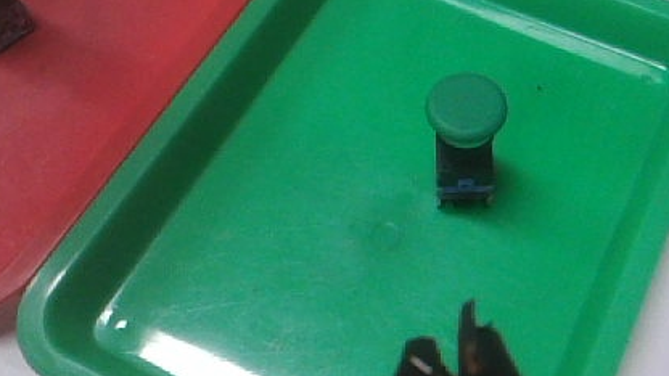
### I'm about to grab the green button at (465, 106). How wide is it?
Around 1.5 in, I'd say.

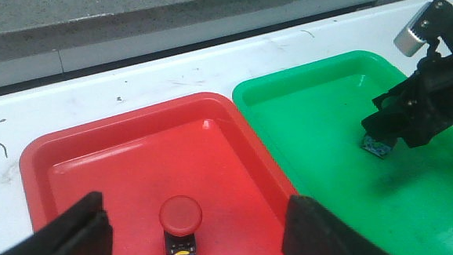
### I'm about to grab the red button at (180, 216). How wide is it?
Around 1.5 in, I'd say.

